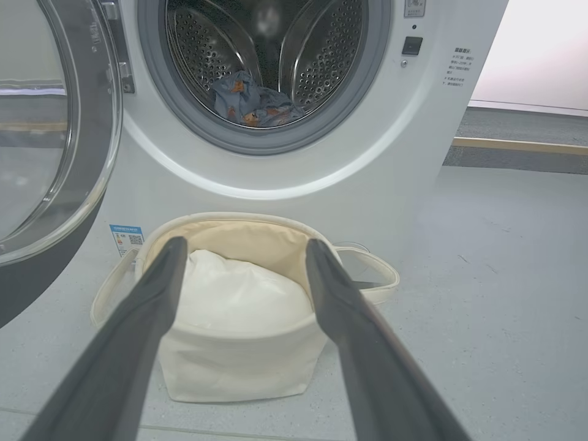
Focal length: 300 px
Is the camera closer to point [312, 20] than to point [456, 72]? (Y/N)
N.
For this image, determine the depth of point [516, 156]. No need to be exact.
1.19 m.
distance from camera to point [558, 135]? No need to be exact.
1.20 m.
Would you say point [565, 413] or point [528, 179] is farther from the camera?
Point [528, 179].
